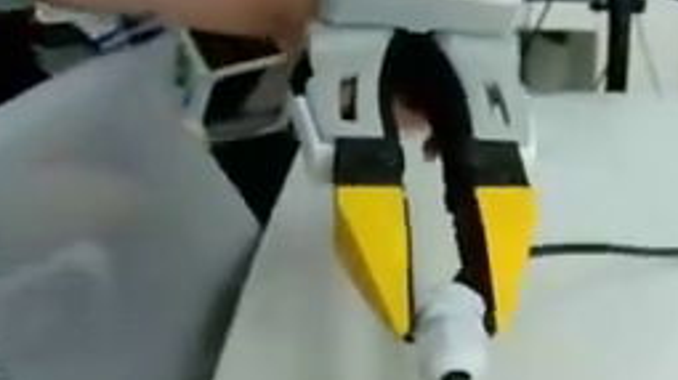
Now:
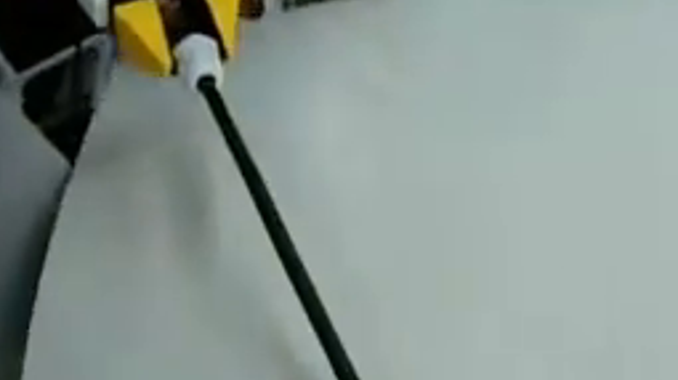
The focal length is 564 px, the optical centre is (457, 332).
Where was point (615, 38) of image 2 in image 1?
out of view
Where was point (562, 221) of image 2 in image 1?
out of view
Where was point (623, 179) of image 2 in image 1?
out of view
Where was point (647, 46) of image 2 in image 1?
out of view
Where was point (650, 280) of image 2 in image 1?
out of view
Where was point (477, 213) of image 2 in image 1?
out of view
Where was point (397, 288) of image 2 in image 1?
out of view
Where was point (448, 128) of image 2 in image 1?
out of view
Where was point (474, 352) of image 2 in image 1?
out of view
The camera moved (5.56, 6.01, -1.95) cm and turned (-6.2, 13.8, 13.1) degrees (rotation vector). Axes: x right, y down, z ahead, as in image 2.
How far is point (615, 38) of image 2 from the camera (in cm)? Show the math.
In image 1: out of view, so can't triangulate
Depth ≈ 47.7 cm
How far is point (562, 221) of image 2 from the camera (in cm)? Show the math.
In image 1: out of view, so can't triangulate
Depth ≈ 26.0 cm
